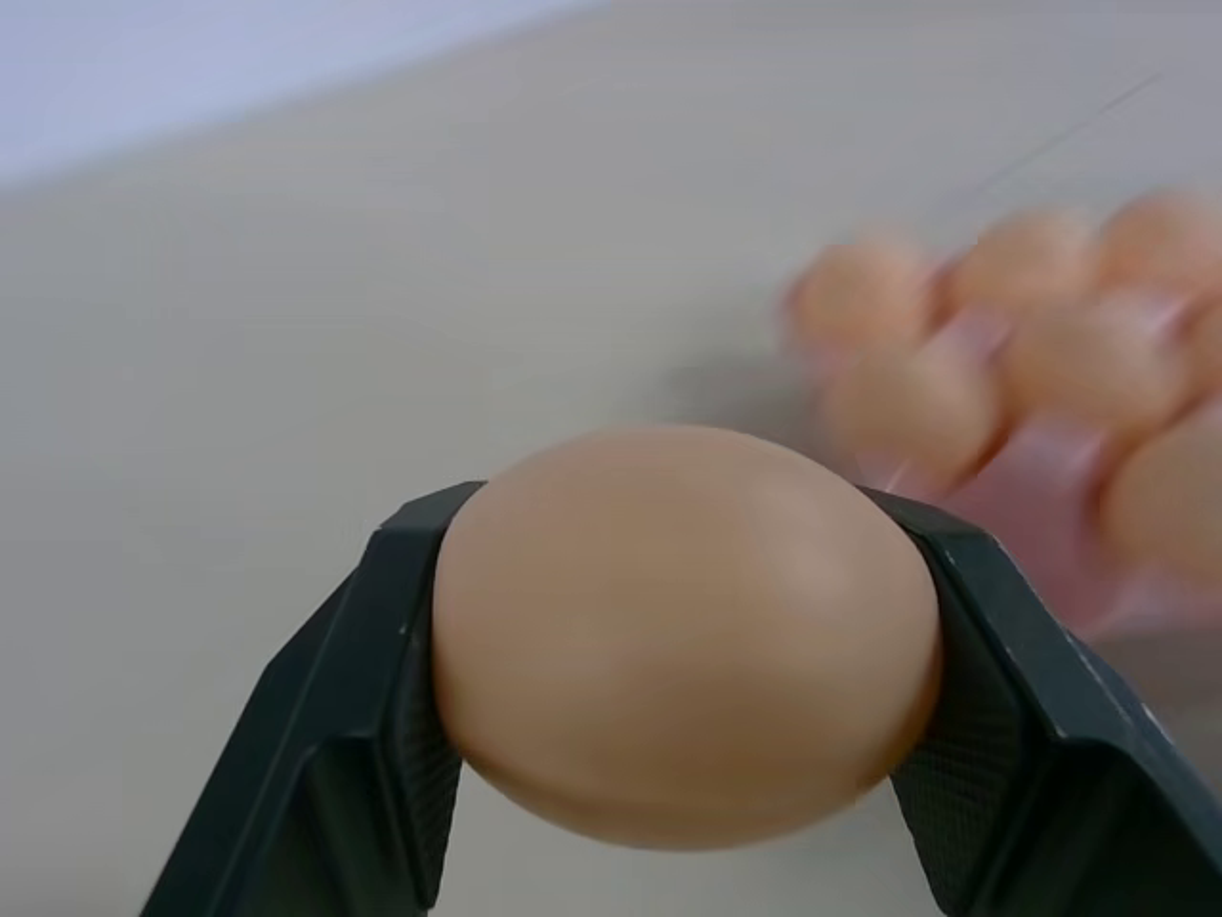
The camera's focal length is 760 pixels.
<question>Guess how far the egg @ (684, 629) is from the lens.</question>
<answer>6.3 centimetres</answer>
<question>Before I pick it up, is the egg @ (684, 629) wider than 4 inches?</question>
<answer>no</answer>
